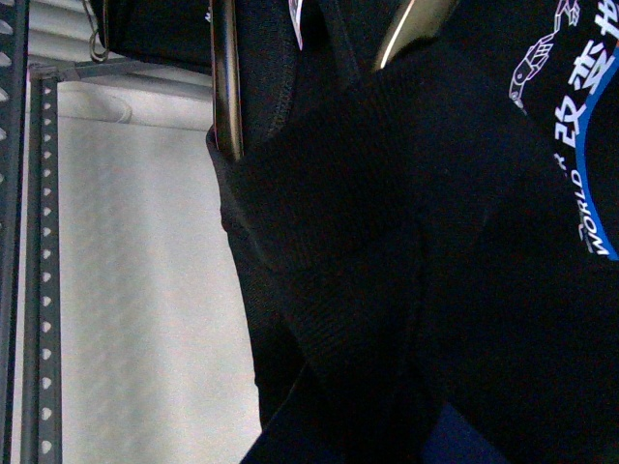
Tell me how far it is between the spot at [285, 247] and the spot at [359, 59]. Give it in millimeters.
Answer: 42 mm
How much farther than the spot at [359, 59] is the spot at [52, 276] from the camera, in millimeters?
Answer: 778 mm
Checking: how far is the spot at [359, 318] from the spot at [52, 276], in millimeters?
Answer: 985 mm
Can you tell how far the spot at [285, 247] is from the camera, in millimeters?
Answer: 64 mm
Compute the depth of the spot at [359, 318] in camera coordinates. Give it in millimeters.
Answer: 64 mm
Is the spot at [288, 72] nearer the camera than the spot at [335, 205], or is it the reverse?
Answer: the spot at [335, 205]
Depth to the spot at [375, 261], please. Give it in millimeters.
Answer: 64 mm
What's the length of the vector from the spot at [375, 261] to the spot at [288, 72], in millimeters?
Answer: 78 mm
